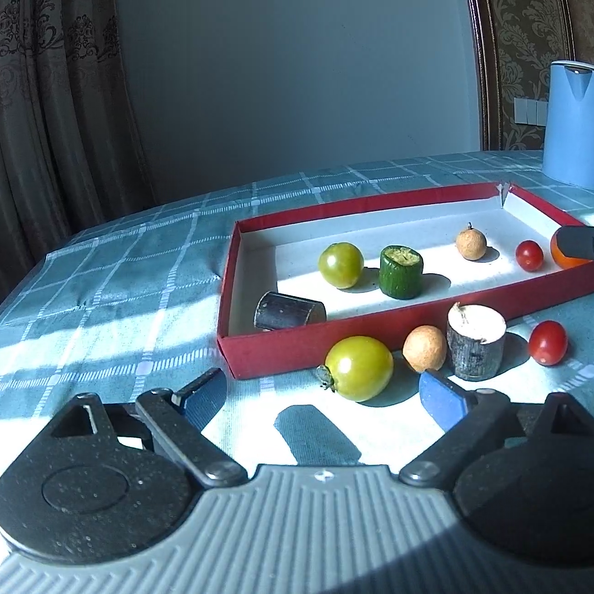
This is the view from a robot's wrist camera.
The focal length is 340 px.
Teleop here, how wide is the green tomato at (x=341, y=262) so I can set the jaws?
A: 3.3 cm
B: 1.8 cm
A
How much distance separates the camera from the red tray?
A: 16.8 cm
B: 33.6 cm
B
Tell me: the cherry tomato at (x=549, y=341) or the green tomato at (x=341, y=262), which is nearer the camera?
A: the green tomato
B: the cherry tomato
B
What's the range from the camera to the blue kettle?
A: 41.4 cm
B: 68.7 cm
C: 113.9 cm
D: 188.8 cm
A
